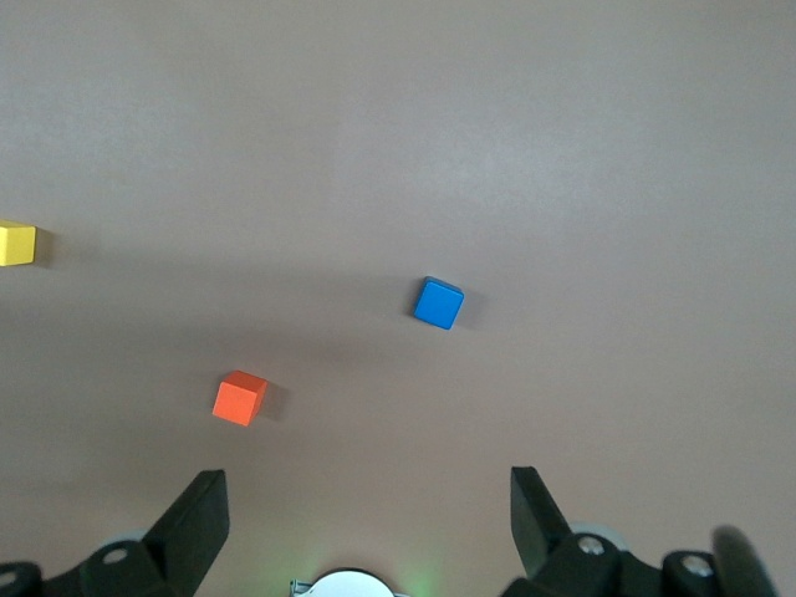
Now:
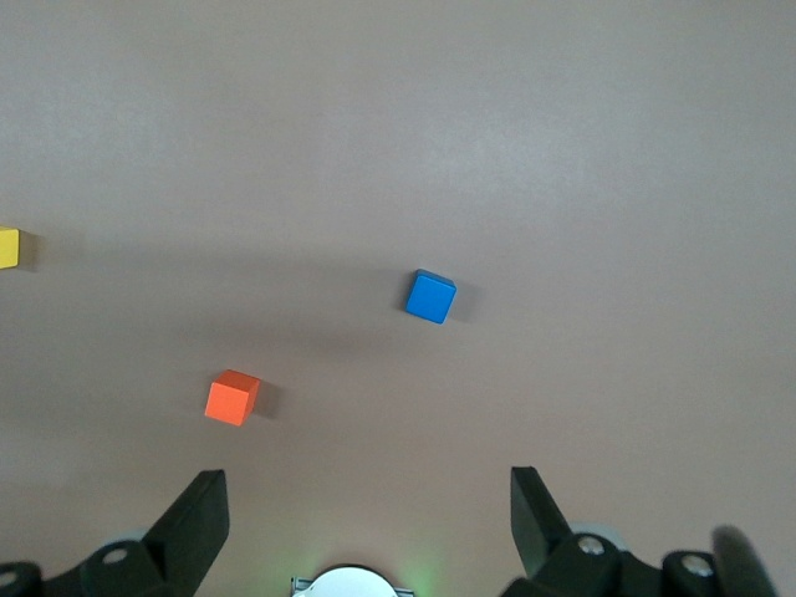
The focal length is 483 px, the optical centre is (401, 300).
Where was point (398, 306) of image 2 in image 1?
[407, 312]
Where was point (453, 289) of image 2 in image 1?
[461, 296]
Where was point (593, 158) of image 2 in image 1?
[600, 173]
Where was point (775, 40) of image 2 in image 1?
[774, 66]
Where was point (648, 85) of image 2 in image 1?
[653, 104]
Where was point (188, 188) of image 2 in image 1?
[204, 191]
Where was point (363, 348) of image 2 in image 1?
[371, 353]
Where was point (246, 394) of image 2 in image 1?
[254, 395]
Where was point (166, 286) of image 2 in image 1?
[178, 286]
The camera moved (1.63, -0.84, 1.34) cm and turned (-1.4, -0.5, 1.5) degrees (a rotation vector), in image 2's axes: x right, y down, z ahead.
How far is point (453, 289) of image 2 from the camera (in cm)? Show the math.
In image 1: (461, 296)
Lens distortion: small
With the camera's turn undone = (461, 296) rotated by (1.4, 0.5, -1.5) degrees = (465, 283)
Disparity in x = 465 − 453 = 12 px
Pixels from centre = 465 − 401 = 64 px
Depth = (focal length × move right − pixels from centre × move ahead) ÷ disparity = (483 × 1.63 − 64 × 1.34) ÷ 12 = (787.29 − 85.76) ÷ 12 = 701.53 ÷ 12 = 58.5 cm
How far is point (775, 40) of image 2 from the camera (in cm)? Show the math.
In image 1: (774, 66)
Lens distortion: small
With the camera's turn undone = (774, 66) rotated by (1.4, 0.5, -1.5) degrees = (779, 40)
Disparity in x = 779 − 775 = 4 px, too small to triangulate
Estimated depth ≈ 55.7 cm
